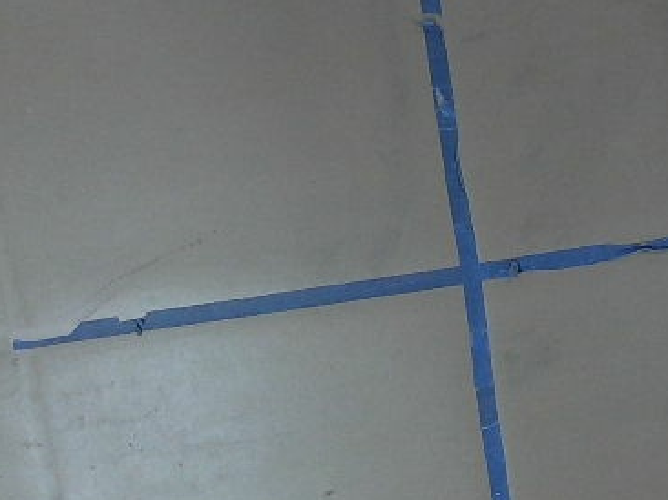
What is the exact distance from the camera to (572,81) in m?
0.433

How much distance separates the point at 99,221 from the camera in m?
0.465

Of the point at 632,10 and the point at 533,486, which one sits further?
the point at 533,486

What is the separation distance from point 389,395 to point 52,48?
0.253 m

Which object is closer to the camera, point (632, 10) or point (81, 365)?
point (632, 10)

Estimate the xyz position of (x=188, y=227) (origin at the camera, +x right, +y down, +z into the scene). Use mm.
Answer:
(-77, -12, 461)

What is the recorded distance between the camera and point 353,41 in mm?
442

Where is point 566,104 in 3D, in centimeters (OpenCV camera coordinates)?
(12.0, -7.5, 43.5)

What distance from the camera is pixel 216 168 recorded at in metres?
0.456

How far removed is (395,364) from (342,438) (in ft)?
0.169

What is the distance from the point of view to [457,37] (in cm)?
43.7

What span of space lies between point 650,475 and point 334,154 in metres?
0.245

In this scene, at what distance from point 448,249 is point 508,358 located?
0.068m

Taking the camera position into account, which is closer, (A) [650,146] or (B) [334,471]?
(A) [650,146]

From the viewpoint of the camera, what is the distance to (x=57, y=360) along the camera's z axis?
47.5 cm

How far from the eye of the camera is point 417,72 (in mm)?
441

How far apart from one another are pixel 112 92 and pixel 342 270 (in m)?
0.151

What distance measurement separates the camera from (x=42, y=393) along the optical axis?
47.8 cm

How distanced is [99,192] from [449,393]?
21.6cm

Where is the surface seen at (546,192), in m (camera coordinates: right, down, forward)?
(0.112, -0.030, 0.440)

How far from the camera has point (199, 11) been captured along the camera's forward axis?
449 millimetres
